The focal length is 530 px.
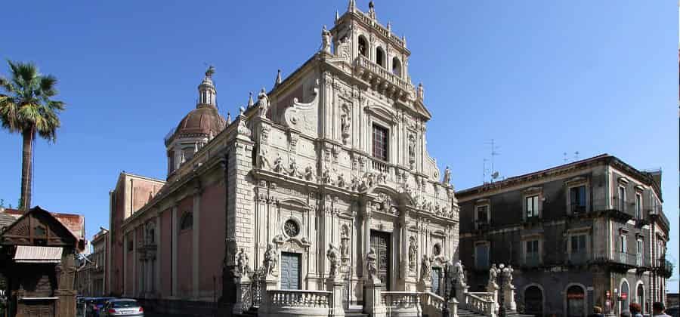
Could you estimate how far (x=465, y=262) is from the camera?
3859 centimetres

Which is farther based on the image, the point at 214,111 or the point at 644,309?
the point at 214,111

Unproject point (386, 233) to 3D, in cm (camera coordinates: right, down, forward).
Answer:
(234, 379, 2664)

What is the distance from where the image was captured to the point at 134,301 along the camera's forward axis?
67.3 ft

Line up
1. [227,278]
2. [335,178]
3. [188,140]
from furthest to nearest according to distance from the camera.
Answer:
[188,140], [335,178], [227,278]

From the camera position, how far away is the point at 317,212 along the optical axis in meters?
23.3

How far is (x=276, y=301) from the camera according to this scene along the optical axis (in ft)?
58.0

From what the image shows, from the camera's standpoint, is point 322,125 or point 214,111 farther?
point 214,111

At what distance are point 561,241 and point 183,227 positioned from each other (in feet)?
72.8

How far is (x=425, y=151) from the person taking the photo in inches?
1177

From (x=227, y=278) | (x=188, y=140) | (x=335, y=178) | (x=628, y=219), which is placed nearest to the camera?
(x=227, y=278)

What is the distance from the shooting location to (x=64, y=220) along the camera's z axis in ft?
59.7

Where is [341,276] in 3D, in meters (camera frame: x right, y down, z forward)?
(0.05, 4.76, 21.27)

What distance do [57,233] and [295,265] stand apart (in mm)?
10034

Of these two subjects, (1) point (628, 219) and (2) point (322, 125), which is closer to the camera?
(2) point (322, 125)

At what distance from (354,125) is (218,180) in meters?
7.41

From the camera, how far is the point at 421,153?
2959 cm

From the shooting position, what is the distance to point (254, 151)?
21.7 metres

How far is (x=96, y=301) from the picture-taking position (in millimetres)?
23203

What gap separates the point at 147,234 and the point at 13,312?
17.9 m

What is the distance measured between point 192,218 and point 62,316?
10.3 metres

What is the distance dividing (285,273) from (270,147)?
5.23 m

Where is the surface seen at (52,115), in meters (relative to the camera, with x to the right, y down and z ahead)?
(-12.00, -1.78, 22.06)
